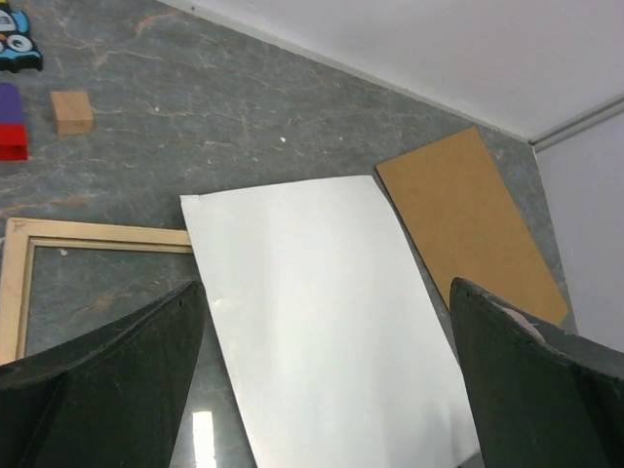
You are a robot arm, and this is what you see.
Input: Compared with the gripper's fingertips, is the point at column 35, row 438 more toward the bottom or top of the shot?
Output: Bottom.
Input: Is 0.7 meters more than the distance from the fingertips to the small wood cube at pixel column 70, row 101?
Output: Yes.
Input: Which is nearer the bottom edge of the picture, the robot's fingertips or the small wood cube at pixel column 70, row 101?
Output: The robot's fingertips.
